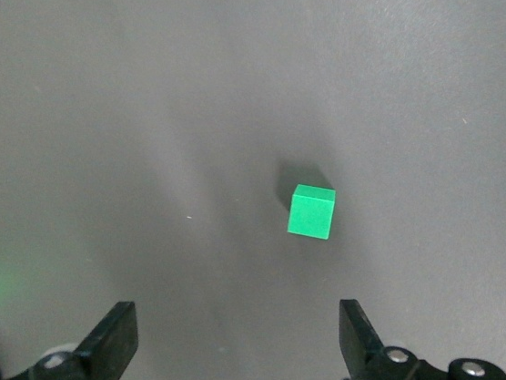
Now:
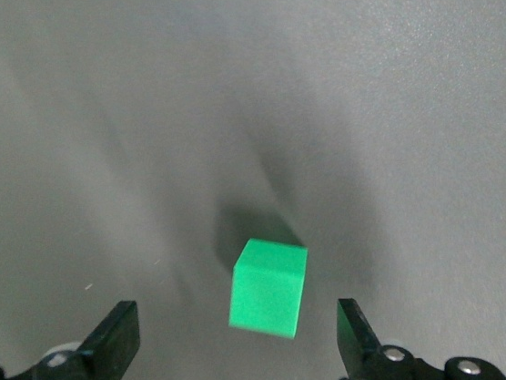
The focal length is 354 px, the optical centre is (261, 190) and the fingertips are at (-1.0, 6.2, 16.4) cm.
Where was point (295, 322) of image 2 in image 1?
[328, 228]
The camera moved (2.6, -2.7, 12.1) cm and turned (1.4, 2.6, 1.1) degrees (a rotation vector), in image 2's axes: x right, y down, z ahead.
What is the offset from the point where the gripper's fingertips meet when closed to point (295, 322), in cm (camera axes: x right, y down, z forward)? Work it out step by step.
Match in image 1: (328, 228)
Lens distortion: small
Corrected for the turn = (328, 228) rotated by (-1.4, -2.6, -1.1) degrees = (312, 235)
Shift in y = 235 - 322 = -87 px
Pixels from centre = 235 - 190 = 45 px
Depth = (focal length * move down - pixels from centre * move ahead) / shift = (354 * (-2.7) - 45 * 12.1) / (-87) = (-955.8 - 544.5) / (-87) = -1500.3 / (-87) = 17.2 cm
Right of the camera = (x - centre x) * depth / focal length = (295 - 261) * 17.2 / 354 = 1.7 cm
Down from the camera = (y - centre y) * depth / focal length = (322 - 190) * 17.2 / 354 = 6.4 cm
Offset = (right, down, depth) - fingertips = (1.7, 6.4, 17.2) - (-1.0, 6.2, 16.4) = (2.7, 0.2, 0.8) cm
Between the fingers? maybe
